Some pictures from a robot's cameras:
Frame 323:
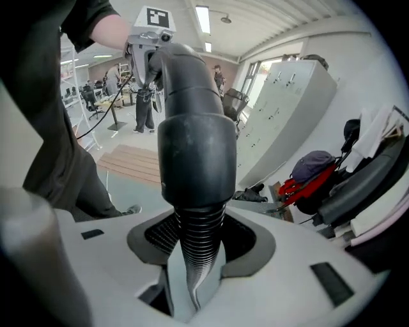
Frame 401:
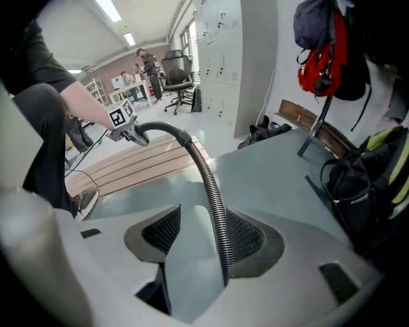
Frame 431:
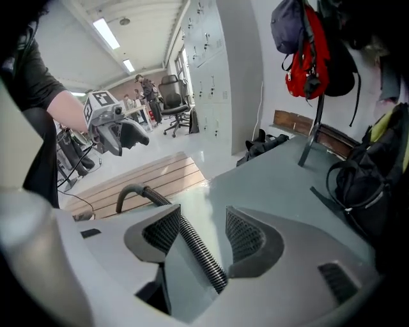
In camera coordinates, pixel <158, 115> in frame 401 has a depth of 1763 mm.
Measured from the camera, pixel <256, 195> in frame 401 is 283 mm away.
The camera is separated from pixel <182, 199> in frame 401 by 296 mm.
